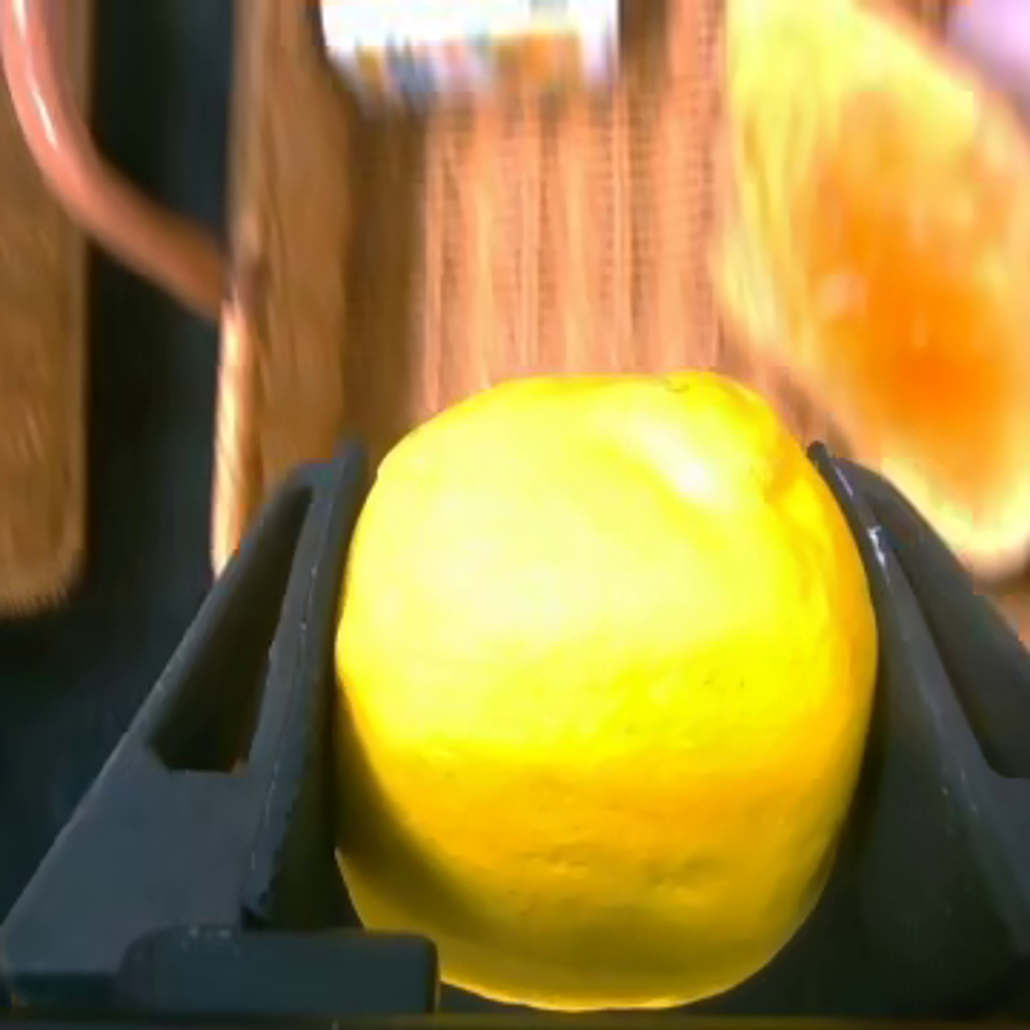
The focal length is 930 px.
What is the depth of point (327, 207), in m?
0.269
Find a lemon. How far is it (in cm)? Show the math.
Pixel: (607, 633)
Edge pixels: (341, 690), (871, 690)
Apparent size = 871 − 341 = 530 px
Real size ≈ 5.5 cm
Distance = focal length × real size ÷ apparent size = 930 × 5.5 ÷ 530 = 9.7 cm
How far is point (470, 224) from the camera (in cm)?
28.4
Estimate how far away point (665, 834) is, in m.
0.090
